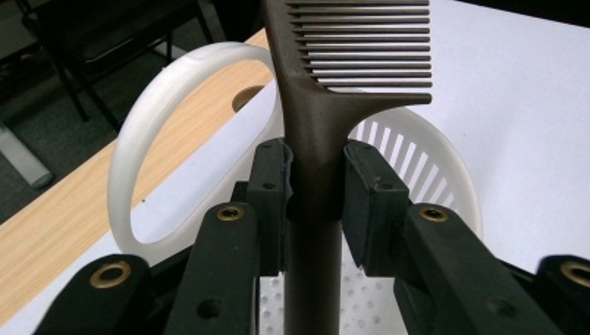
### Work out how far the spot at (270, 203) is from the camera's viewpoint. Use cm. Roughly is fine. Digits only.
8

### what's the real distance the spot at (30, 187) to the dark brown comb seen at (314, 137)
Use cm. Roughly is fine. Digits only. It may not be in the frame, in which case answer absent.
138

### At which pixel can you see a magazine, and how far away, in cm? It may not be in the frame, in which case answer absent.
absent

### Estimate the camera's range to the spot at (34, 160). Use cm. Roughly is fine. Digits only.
113

